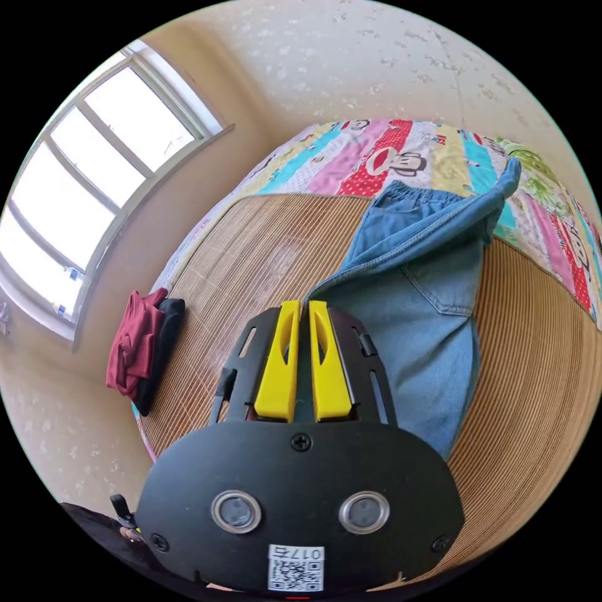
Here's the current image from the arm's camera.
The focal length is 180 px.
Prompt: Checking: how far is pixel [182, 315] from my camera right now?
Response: approx. 39.9 cm

